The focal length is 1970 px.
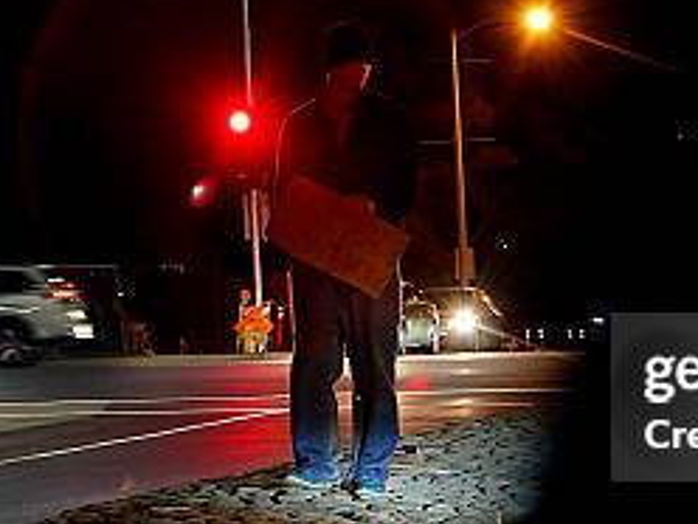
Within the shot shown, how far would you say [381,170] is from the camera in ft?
26.8

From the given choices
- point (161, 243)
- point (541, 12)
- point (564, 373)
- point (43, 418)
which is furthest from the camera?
point (161, 243)

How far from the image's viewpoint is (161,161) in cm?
7057

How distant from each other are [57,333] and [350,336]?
22.3 m

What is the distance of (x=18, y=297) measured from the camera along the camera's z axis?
100 ft

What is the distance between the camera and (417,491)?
871 centimetres

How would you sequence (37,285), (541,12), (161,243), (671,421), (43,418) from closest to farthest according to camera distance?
(671,421), (43,418), (37,285), (541,12), (161,243)

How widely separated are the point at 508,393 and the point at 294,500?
9665mm

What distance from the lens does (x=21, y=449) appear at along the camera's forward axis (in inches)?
520

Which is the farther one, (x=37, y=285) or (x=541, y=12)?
(x=541, y=12)

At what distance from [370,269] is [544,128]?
56.5m

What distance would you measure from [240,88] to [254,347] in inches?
250

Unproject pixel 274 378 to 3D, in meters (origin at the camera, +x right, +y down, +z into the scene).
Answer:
(-0.83, 1.30, 22.09)

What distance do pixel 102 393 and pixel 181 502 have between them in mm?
11881

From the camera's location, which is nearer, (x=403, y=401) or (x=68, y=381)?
(x=403, y=401)

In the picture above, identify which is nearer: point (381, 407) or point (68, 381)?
point (381, 407)

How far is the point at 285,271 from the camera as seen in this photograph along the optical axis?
28.2 ft

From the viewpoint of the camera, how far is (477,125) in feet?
194

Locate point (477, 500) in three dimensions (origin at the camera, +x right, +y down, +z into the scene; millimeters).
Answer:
(546, 1011, 8407)

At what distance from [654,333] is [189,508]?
2168 millimetres

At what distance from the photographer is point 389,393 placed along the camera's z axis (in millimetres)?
8505

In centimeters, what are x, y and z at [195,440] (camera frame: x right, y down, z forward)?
(-104, 122, 1358)

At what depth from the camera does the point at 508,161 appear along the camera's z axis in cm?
5723
